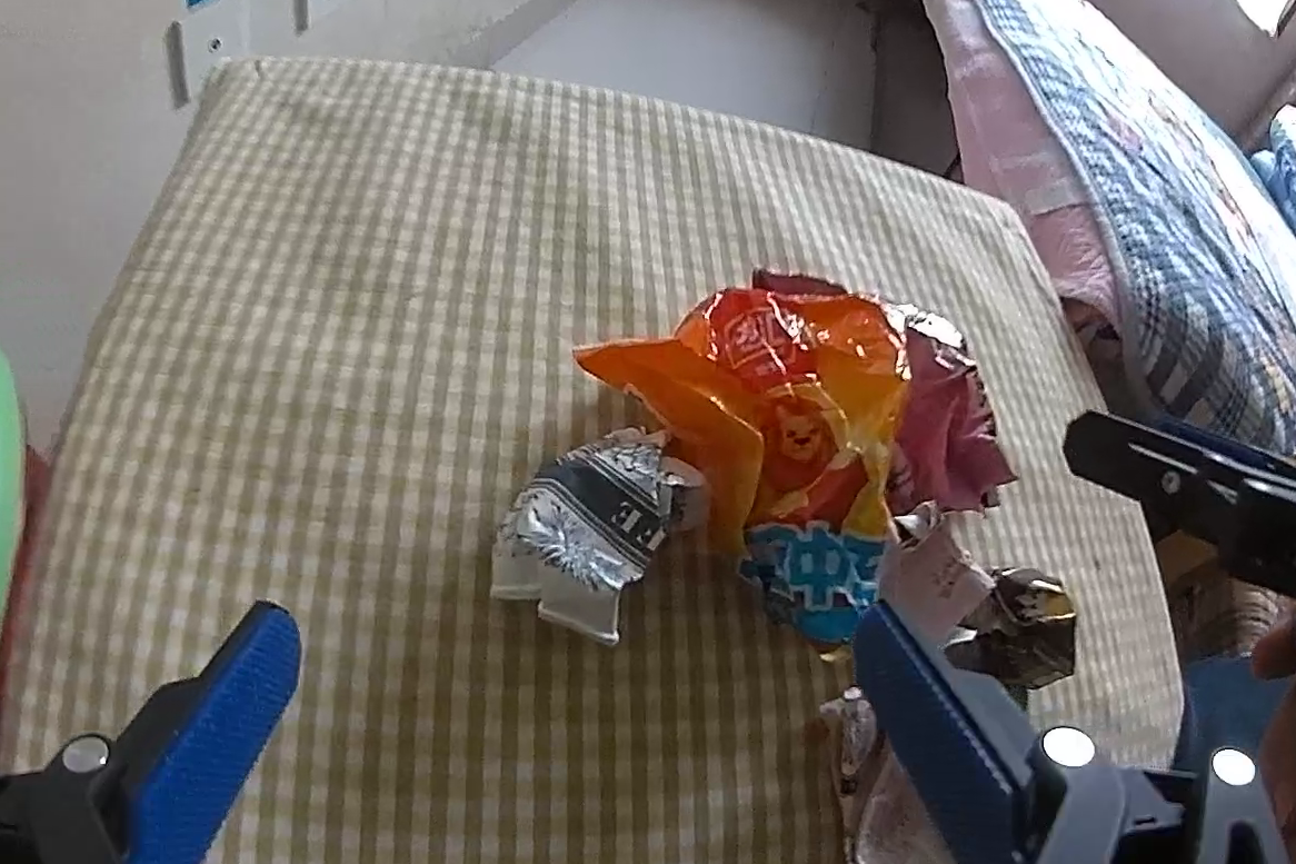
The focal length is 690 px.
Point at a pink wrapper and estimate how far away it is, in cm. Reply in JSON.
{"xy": [944, 418], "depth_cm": 23.0}
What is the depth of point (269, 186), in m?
0.28
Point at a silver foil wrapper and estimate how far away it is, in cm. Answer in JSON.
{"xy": [585, 533], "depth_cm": 18.8}
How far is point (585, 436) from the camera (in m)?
0.25
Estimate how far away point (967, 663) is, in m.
0.23
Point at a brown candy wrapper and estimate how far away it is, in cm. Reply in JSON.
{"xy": [1023, 626], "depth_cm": 21.2}
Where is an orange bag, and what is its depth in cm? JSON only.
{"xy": [761, 418], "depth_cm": 20.5}
